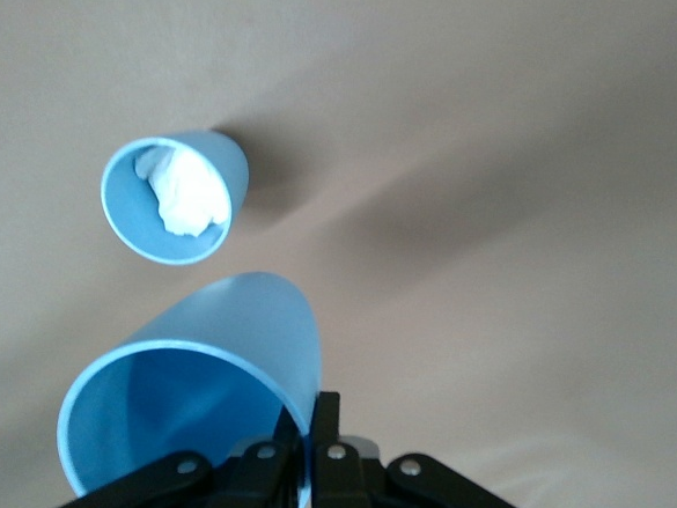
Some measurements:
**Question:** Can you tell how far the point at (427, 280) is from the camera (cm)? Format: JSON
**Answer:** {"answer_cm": 40.1}

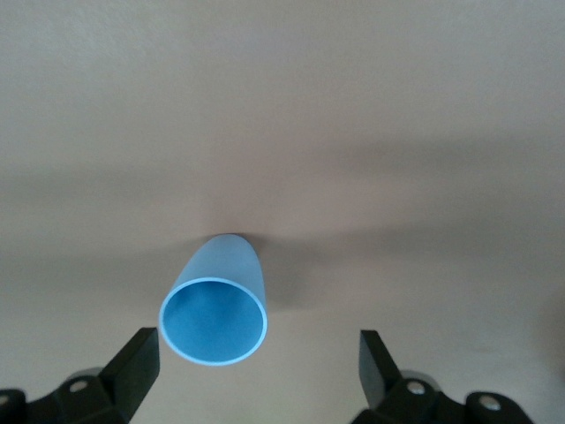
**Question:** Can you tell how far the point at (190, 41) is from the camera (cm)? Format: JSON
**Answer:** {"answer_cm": 27.8}

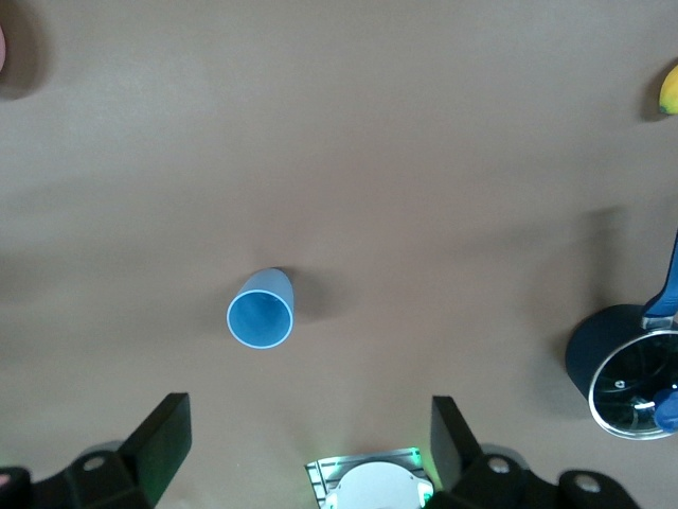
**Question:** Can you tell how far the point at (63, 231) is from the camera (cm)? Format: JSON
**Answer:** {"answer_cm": 56.8}

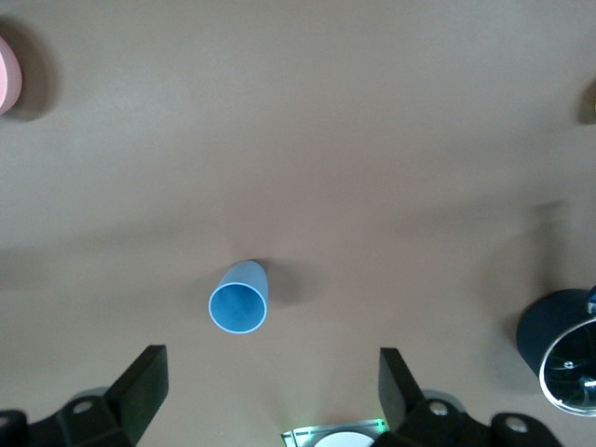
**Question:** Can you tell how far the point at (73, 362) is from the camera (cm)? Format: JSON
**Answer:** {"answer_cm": 66.4}

